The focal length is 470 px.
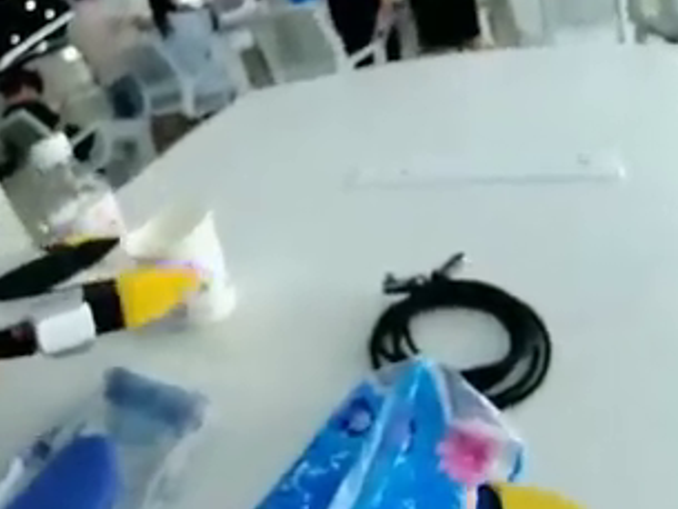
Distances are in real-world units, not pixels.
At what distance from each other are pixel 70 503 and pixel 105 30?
3418 millimetres

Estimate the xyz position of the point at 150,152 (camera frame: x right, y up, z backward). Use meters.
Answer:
(-1.206, 0.691, -2.865)

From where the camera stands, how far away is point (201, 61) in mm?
2612

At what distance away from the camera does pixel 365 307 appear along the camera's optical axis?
0.327 meters

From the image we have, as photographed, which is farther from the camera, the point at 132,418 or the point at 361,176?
the point at 361,176

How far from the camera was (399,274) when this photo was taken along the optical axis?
0.352 m

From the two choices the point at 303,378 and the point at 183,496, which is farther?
the point at 303,378

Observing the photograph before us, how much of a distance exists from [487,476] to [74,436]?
0.824ft

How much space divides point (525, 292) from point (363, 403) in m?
0.139

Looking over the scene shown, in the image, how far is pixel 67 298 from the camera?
8.77 inches

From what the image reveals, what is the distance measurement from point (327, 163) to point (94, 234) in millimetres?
308

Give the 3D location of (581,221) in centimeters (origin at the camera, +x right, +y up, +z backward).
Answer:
(20.1, 2.9, -35.0)

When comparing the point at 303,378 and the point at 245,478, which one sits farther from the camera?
the point at 303,378

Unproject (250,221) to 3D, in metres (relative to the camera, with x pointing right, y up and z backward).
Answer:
(-0.093, 0.035, -0.489)

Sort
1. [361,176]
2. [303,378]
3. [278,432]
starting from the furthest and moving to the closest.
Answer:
[361,176], [303,378], [278,432]

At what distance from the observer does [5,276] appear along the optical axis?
0.246 m

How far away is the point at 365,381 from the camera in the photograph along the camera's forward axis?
0.826 ft

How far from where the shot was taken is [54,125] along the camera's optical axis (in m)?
2.198

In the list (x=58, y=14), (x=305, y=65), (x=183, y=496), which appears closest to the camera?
(x=183, y=496)

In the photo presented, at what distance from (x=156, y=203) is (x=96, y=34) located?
2.976 m

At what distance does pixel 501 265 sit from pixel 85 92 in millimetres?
3661

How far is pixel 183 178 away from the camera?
0.678 meters

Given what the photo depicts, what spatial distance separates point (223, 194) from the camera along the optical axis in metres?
0.577
